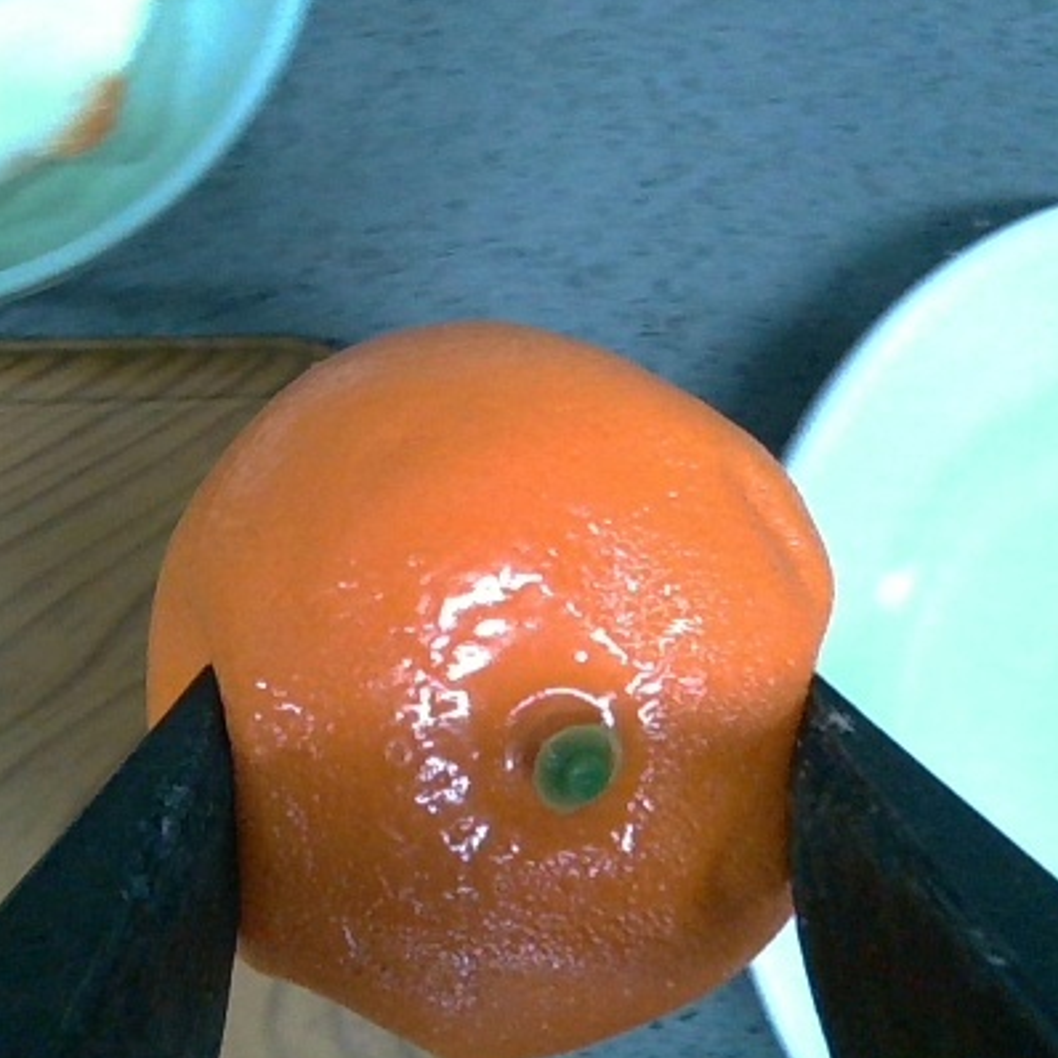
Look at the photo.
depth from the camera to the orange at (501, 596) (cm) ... 8.8
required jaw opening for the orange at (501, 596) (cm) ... 6.0
